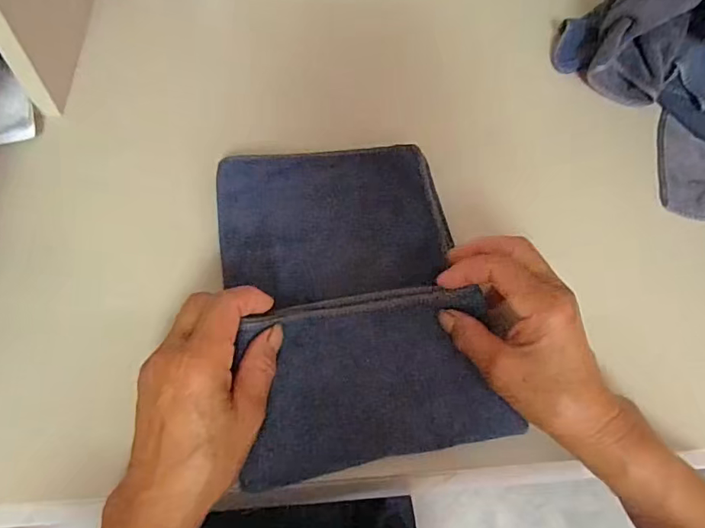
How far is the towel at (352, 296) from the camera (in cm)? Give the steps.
Edge pixels: (370, 147), (370, 463)
Physical size ~ 21.8 cm
Size in the image = 463 - 147 = 316 px
Focal length ~ 500 px
Distance = focal length * physical size / size in the image = 500 * 21.8 / 316 = 34.5 cm
